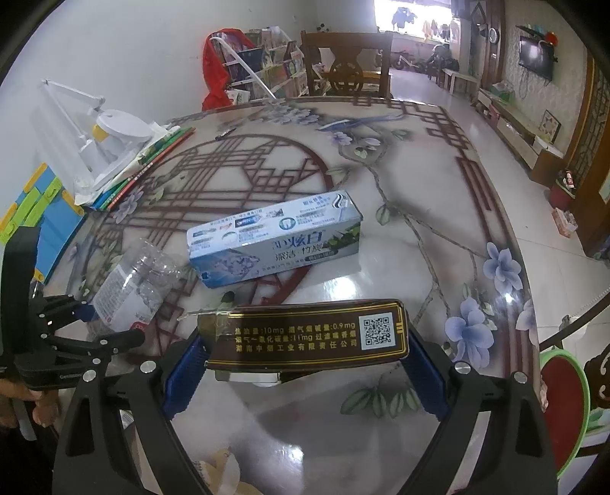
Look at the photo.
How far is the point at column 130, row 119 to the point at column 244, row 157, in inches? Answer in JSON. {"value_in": 15}
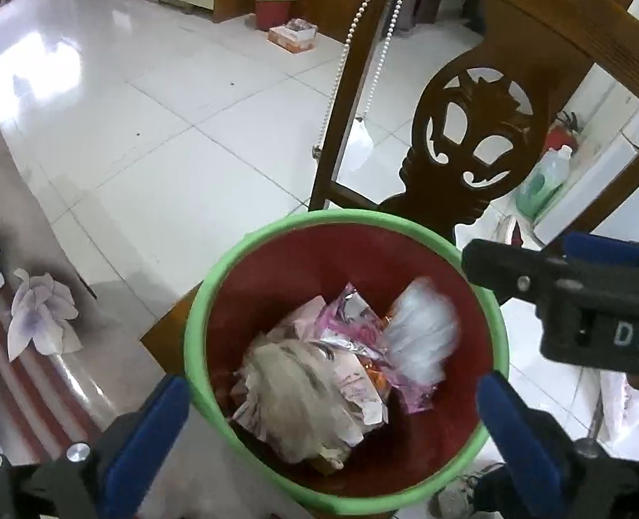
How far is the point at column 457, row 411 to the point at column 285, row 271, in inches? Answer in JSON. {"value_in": 8}
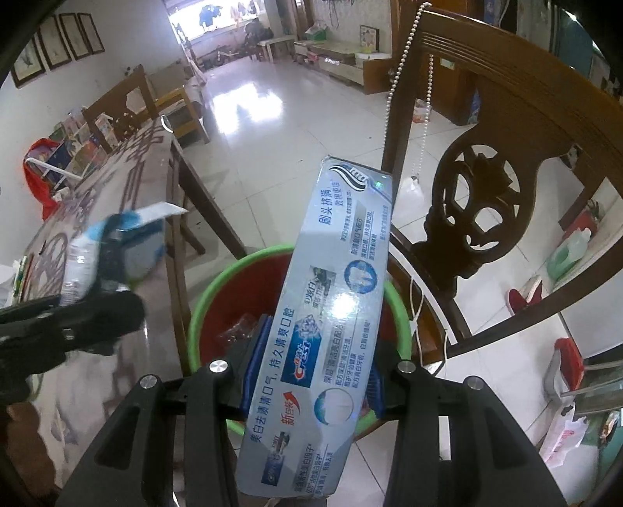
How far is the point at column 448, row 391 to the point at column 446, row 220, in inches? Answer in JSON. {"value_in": 14}
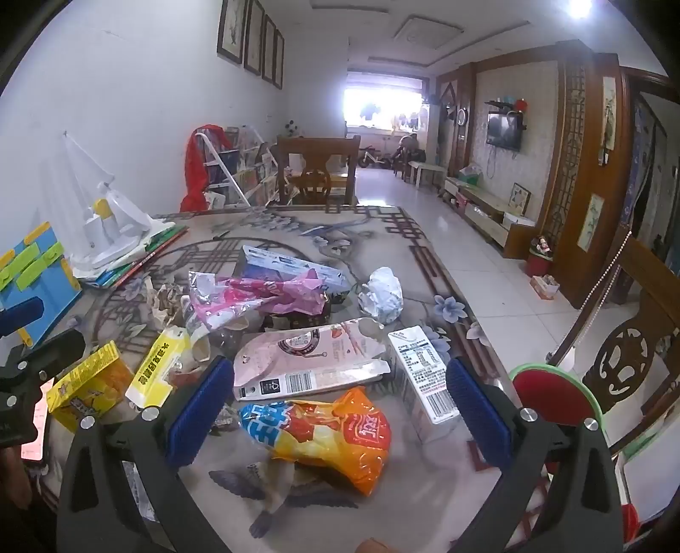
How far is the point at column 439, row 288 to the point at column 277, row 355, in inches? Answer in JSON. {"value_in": 12}
